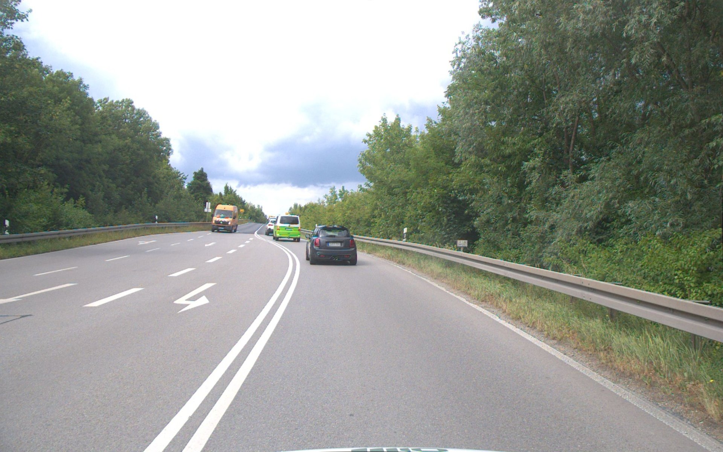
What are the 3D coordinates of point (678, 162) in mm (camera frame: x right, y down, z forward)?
(6676, -1211, 13039)

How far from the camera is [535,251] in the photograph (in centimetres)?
1670

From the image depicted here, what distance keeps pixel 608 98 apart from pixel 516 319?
1246 centimetres

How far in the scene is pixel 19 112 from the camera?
1016 inches

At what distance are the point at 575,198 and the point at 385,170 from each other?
2068cm

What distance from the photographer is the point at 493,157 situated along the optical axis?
877 inches

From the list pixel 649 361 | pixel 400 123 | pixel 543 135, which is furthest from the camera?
pixel 400 123

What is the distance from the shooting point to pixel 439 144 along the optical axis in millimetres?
29989

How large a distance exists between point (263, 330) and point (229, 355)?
5.52 feet

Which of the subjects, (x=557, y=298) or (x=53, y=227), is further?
(x=53, y=227)

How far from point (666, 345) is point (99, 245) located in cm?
3102

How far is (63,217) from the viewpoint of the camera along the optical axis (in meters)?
34.0

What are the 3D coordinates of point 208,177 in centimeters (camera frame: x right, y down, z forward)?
(-2010, -537, 7681)

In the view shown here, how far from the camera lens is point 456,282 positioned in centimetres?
1456

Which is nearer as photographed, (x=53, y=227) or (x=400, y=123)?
(x=53, y=227)

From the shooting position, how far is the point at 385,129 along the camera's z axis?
36.7 meters

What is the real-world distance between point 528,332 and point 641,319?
1.55m

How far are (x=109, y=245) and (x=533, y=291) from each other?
2737 cm

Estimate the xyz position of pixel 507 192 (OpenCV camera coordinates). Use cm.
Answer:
(470, -95, 2038)

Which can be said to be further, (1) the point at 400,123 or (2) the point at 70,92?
(2) the point at 70,92

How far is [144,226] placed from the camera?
46.1 metres

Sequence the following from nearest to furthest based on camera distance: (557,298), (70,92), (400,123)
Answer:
(557,298) → (400,123) → (70,92)

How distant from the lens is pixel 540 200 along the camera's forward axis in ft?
64.6
